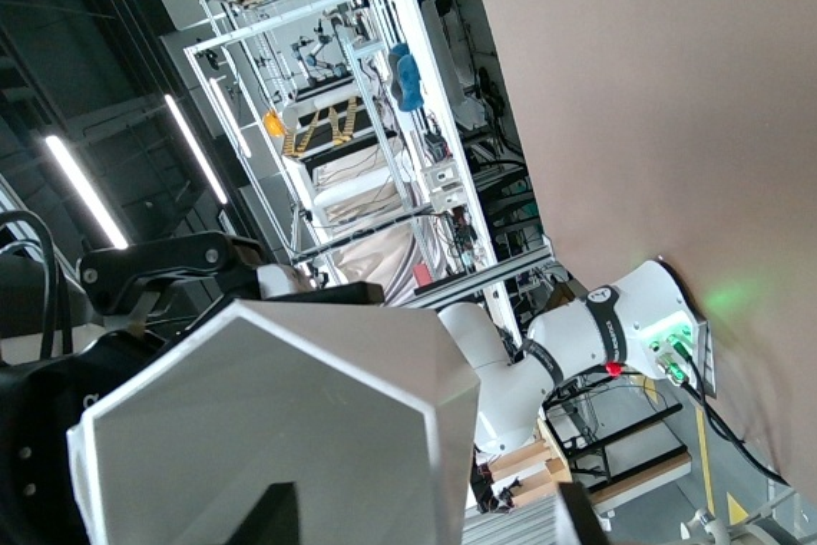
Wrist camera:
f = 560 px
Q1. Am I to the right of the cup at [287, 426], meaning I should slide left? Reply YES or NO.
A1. YES

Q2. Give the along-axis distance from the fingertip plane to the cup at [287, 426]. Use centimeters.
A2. 1.0 centimeters

